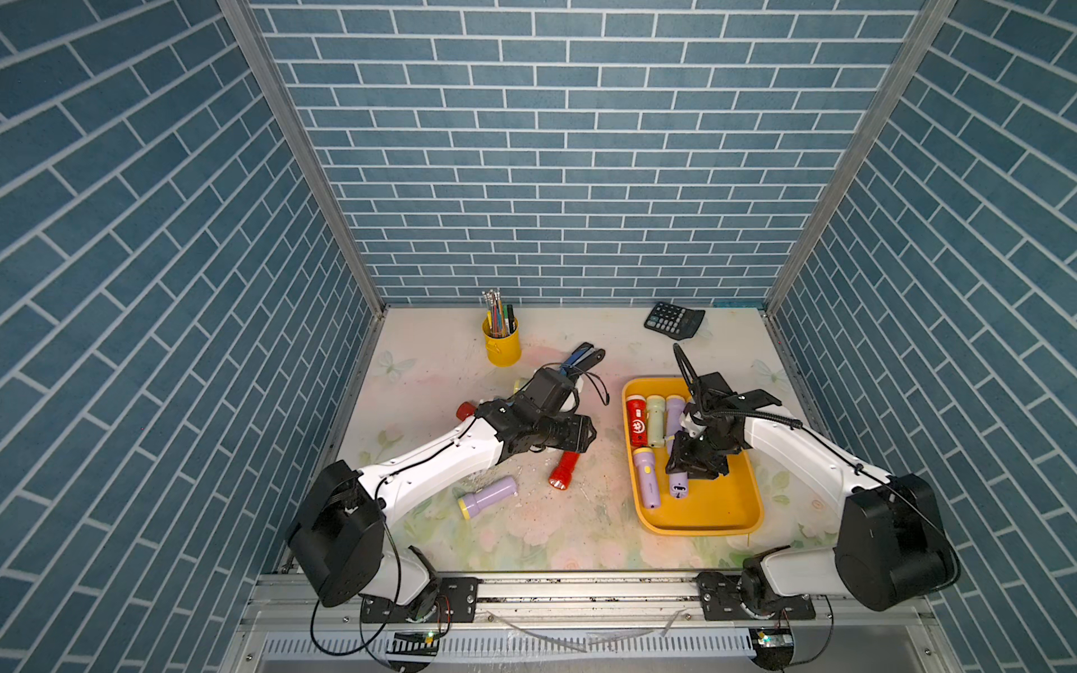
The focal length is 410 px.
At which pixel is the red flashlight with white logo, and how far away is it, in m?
(636, 406), 0.987 m
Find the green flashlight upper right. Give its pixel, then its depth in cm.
(656, 405), 98.2 cm
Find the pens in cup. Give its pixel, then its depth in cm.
(501, 321), 105.3 cm
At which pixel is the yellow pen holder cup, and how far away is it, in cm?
(505, 352), 105.3 cm
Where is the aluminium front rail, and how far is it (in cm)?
(522, 624), 73.4 cm
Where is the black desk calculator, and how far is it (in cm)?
(677, 323), 117.5 cm
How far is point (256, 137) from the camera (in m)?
0.786
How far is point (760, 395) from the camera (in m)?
0.646
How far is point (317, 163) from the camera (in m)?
0.932
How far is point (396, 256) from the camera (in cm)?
115.1
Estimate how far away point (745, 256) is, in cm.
115.1
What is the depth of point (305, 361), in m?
0.927
